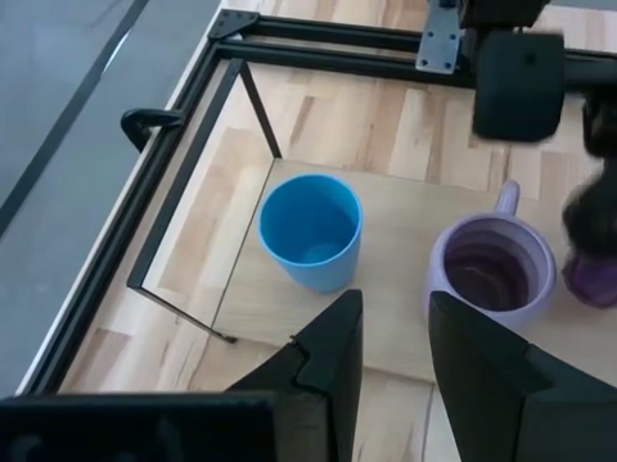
Left or right: where is the lilac mug at [490, 261] relative to the jaws? The answer is right.
If the jaws kept going straight ahead, would they pass within 4 centimeters of the blue cup at [310, 223]? No.
What's the sideways correction so the jaws line up with the handle at [510, 191] (cm)? For the handle at [510, 191]: 10.9 centimeters right.
How far does the hand have to reach forward to get level with the blue cup at [310, 223] (cm)? The blue cup at [310, 223]: 26.5 centimeters.
